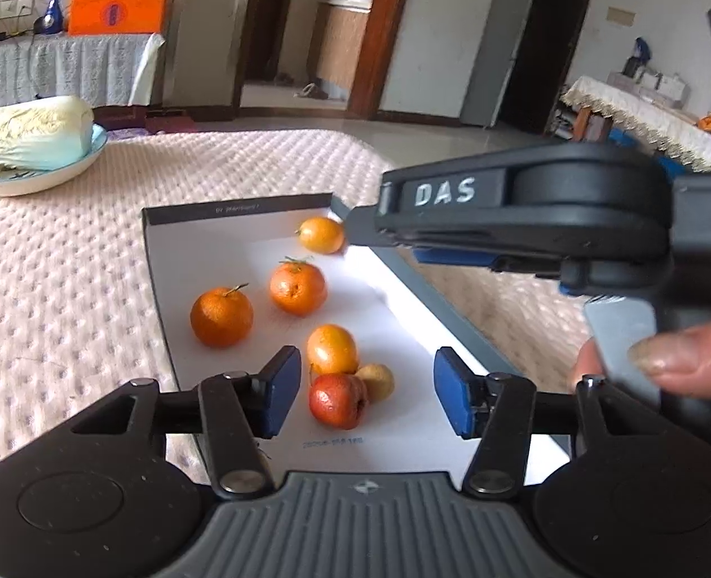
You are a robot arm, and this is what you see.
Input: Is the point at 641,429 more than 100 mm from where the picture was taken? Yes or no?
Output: no
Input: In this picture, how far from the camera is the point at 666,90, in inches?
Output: The point at 666,90 lies at roughly 104.0 in from the camera.
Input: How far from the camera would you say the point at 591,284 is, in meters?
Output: The distance between the lens and the point at 591,284 is 0.112 m.
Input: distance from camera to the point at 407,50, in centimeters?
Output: In camera coordinates, the point at 407,50 has a depth of 246.7 cm.
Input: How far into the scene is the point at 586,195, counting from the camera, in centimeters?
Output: Along the camera's viewing axis, the point at 586,195 is 7.8 cm out.
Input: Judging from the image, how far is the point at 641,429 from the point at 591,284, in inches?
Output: A string stretched from the point at 641,429 to the point at 591,284 would measure 2.2 in.
